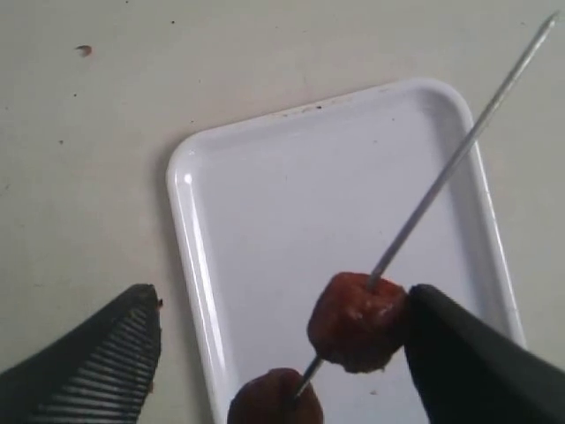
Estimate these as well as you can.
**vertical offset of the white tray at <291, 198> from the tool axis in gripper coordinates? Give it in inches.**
1.0 in down

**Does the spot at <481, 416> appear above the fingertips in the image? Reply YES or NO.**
NO

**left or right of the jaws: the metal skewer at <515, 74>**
right

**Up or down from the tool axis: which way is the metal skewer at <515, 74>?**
up

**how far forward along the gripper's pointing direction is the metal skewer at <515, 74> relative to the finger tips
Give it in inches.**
6.5 in

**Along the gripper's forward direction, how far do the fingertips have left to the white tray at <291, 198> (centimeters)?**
16.1 cm

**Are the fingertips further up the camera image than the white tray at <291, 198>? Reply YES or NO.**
NO

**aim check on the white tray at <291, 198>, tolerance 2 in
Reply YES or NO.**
YES

